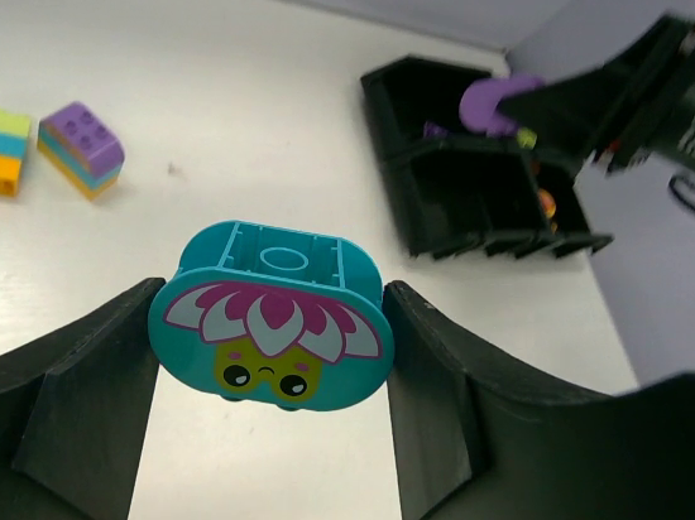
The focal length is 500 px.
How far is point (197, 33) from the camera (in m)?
0.552
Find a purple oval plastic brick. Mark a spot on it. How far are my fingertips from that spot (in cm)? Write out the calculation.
Where the fingertips would meet: pixel (268, 291), depth ≈ 14.9 cm
Purple oval plastic brick: pixel (91, 141), depth ≈ 37.9 cm
Ahead = object depth − fingertip depth = 37.9 − 14.9 = 23.0 cm
Right of the fingertips ≈ -14.5 cm
Down from the fingertips ≈ -8.8 cm
Straight-line distance = √(ahead² + right² + down²) = √(23.0² + (-14.5)² + (-8.8)²) = 28.6 cm
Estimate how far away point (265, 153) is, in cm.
53.1
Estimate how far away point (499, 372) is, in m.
0.079
